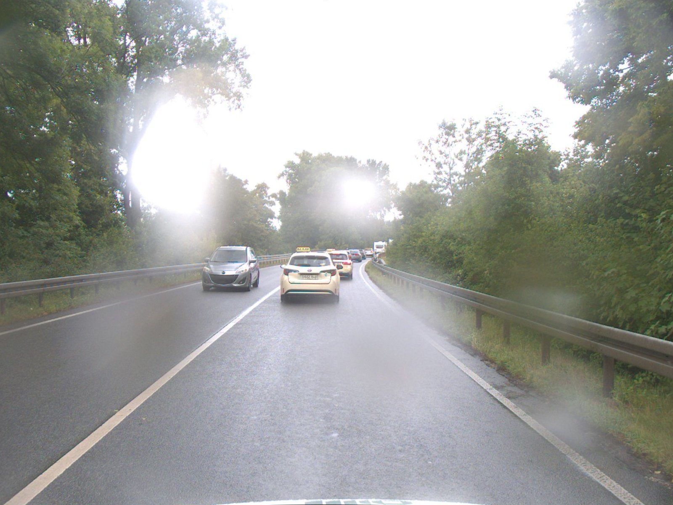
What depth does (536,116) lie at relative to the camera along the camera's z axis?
18.0 metres

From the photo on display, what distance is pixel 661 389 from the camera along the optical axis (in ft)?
26.6

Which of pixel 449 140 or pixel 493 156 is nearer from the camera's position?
pixel 493 156

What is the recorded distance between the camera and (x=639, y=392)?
7.60 meters

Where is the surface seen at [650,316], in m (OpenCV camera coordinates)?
(3.71, 0.72, 8.09)

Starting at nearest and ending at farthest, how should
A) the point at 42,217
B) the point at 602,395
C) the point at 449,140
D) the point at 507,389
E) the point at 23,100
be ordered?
the point at 602,395 < the point at 507,389 < the point at 23,100 < the point at 42,217 < the point at 449,140

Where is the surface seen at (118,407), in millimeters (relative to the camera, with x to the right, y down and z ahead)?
(-2103, 1428, 6520)

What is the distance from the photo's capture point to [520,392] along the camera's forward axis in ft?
25.2

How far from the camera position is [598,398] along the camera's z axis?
715 centimetres

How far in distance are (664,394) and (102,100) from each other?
1764 cm

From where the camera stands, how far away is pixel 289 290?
63.2ft

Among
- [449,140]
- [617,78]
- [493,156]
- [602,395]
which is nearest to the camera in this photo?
[602,395]

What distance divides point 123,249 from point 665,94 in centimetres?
2573

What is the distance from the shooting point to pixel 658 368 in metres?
6.13

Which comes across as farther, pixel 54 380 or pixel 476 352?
pixel 476 352

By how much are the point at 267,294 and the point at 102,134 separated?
25.0 ft

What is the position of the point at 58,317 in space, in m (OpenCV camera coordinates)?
(-6.22, 1.39, 15.07)

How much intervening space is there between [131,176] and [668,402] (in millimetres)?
53685

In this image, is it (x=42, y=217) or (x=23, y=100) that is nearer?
(x=23, y=100)

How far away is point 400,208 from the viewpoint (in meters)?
60.9

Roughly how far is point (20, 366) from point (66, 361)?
2.29 ft

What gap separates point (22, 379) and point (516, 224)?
12.9 metres

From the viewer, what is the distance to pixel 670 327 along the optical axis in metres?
7.84
